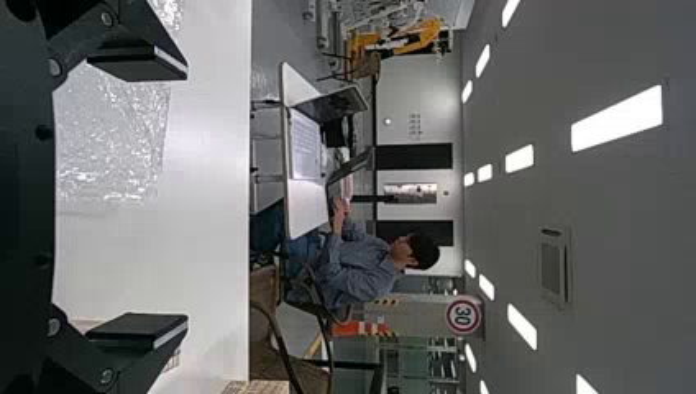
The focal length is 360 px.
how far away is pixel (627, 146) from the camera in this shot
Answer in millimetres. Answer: approx. 2533 mm
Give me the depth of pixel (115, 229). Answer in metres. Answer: approx. 0.347 m
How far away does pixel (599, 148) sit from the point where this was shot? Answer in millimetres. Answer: approx. 2863 mm
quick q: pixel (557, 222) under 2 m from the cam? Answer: no
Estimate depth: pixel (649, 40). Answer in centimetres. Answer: approx. 238.2 cm
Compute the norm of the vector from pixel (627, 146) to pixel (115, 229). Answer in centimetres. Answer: approx. 312.8 cm
